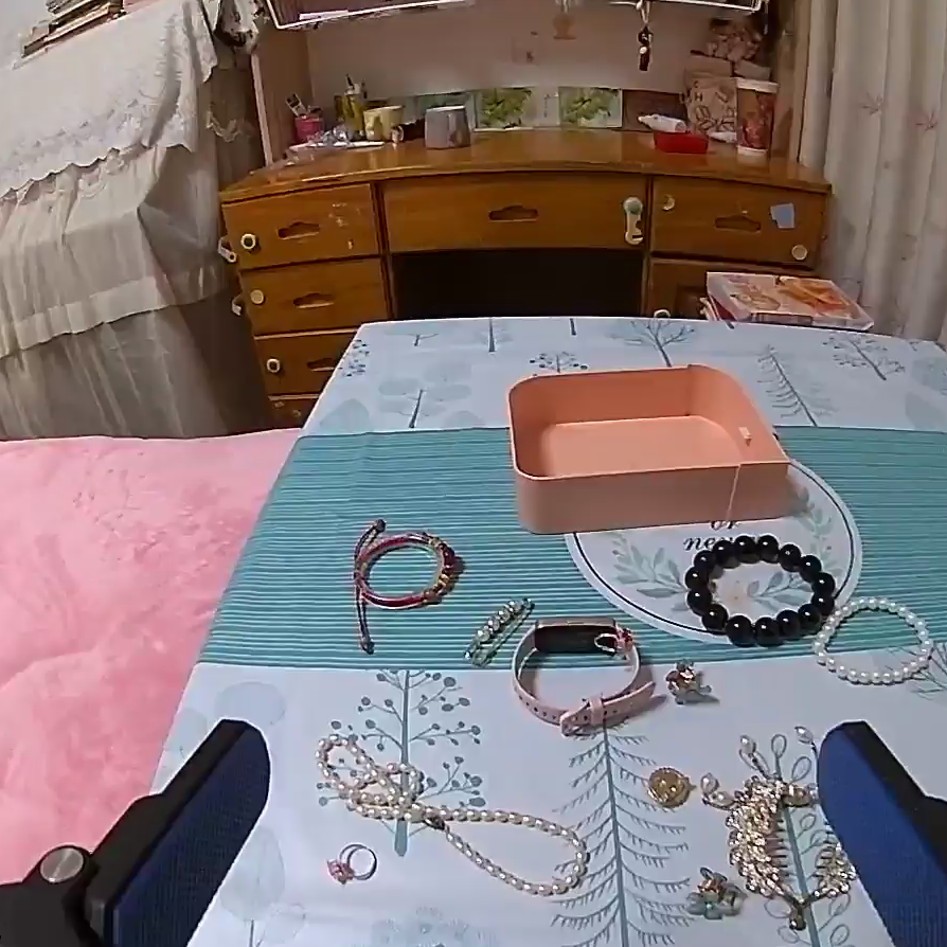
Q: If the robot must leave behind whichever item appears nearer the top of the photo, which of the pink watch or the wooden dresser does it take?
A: The pink watch
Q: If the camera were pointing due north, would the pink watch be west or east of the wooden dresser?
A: East
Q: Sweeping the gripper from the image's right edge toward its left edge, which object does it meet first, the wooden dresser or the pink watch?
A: The pink watch
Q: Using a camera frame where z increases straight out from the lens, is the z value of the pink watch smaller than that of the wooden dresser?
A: Yes
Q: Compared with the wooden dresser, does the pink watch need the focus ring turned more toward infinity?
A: No
